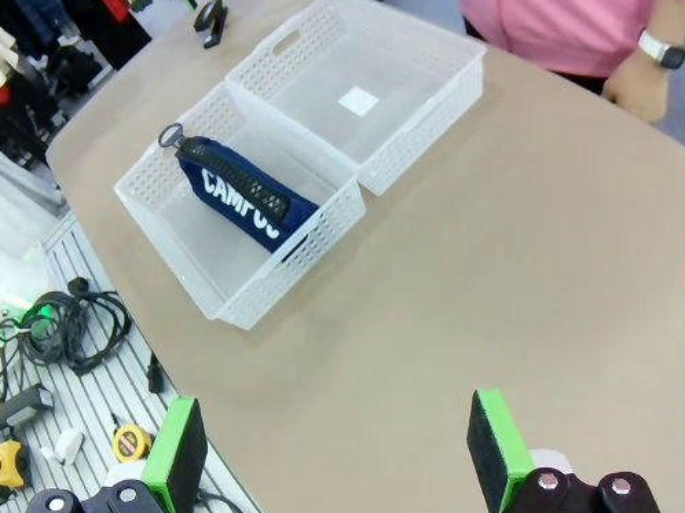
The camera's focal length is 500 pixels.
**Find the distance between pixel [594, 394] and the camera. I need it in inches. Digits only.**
15.8

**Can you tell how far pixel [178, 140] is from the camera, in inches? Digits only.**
24.6

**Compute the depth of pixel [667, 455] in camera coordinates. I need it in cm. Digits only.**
35.1

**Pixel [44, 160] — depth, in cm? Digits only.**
214.0

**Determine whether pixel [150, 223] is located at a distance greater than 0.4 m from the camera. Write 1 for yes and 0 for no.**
1

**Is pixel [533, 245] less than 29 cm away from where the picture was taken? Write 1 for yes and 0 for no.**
0

